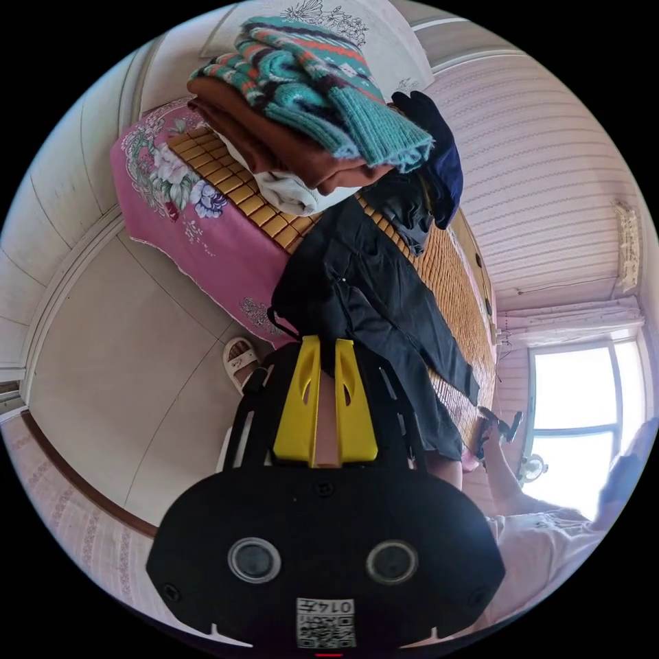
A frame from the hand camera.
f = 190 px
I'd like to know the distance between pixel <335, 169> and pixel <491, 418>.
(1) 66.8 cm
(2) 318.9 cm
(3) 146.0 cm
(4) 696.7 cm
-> 3
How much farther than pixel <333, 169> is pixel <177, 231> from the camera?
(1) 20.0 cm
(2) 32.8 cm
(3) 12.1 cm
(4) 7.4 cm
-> 3
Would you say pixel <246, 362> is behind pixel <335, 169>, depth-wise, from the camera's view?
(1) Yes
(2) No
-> 1
